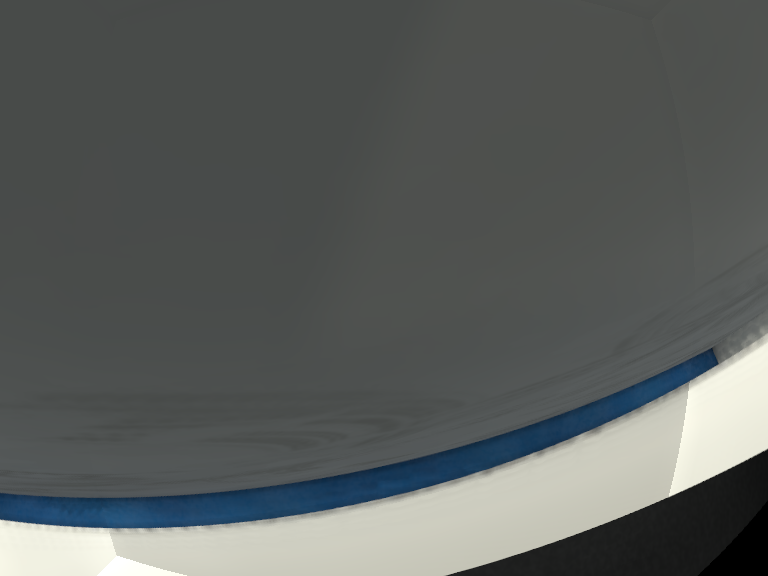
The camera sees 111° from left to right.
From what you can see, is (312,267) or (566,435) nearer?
(312,267)

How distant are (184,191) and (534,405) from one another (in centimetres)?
133.5

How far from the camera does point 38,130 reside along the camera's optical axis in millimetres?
120

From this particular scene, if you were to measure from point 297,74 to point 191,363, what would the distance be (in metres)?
0.303

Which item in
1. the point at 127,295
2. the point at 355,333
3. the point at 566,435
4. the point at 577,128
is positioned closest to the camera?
the point at 577,128

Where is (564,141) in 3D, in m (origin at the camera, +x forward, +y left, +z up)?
(0.215, -0.111, 0.090)

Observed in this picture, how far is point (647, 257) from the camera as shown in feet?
1.336

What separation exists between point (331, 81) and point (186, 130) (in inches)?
2.69

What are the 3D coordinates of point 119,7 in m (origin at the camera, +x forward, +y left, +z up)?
(0.095, 0.096, 0.102)

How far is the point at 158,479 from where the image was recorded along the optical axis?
100.6 centimetres

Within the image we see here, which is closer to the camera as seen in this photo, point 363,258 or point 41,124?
point 41,124

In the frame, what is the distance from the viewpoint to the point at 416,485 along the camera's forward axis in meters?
1.768

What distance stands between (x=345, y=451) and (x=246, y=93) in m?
1.070

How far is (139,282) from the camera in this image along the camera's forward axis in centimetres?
23.1

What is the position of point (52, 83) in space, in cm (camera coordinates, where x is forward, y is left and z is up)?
(10.6, 13.6, 8.4)

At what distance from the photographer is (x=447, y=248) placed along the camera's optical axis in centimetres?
28.9

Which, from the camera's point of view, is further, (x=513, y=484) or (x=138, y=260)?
(x=138, y=260)

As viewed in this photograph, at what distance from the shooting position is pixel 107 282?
22.0 centimetres

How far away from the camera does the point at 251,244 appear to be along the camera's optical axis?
0.232m

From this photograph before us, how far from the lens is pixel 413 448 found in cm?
140.0

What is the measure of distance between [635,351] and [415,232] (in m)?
1.049

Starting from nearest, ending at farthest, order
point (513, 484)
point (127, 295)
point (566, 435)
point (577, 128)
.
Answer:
point (513, 484), point (577, 128), point (127, 295), point (566, 435)

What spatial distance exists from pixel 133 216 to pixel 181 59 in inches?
3.82
